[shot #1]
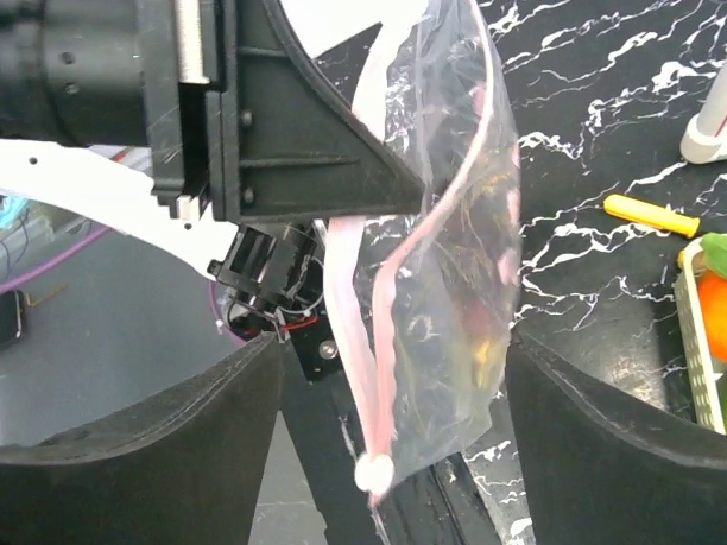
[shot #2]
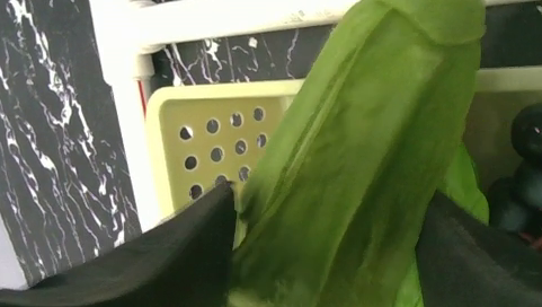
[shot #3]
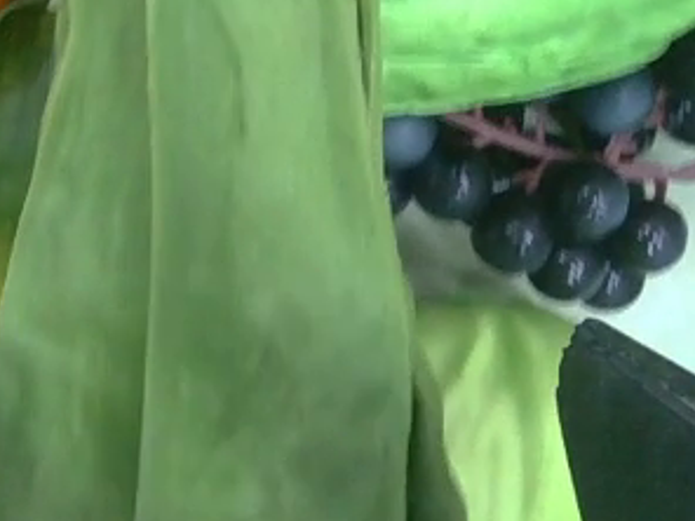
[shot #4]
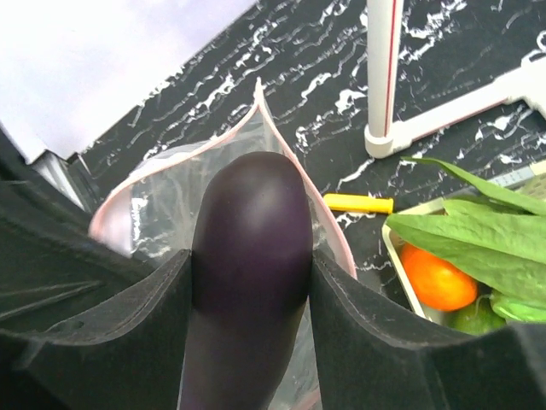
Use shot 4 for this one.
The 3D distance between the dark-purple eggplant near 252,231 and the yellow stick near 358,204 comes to 34 centimeters.
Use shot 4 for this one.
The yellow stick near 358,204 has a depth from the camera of 44 centimeters.
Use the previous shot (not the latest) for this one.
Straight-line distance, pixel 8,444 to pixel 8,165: 8 centimeters.
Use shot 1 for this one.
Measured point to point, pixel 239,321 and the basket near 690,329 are 43 centimeters apart.
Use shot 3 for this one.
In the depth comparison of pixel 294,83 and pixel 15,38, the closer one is pixel 294,83.
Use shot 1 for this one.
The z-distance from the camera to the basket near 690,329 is 38 centimeters.
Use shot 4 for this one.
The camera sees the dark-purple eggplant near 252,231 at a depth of 12 centimeters.
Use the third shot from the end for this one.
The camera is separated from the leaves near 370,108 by 12 centimeters.
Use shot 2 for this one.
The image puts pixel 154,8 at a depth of 31 centimeters.
